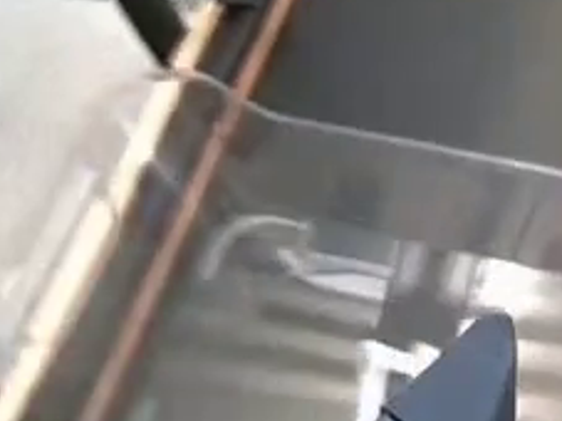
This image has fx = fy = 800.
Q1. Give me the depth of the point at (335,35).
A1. 471 mm.

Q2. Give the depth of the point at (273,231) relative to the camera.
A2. 422 mm.

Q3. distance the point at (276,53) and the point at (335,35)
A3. 35 mm.

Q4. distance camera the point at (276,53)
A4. 477 mm.

